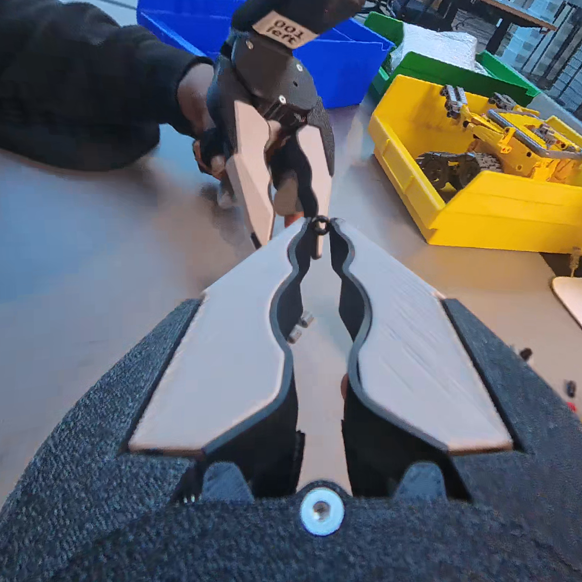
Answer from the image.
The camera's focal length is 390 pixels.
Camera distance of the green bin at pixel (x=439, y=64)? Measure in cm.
56.8
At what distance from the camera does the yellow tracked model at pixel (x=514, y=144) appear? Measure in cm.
37.7
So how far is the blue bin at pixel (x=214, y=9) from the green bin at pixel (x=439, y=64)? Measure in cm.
35.2
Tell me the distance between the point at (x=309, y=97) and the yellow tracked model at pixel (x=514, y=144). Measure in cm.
24.1
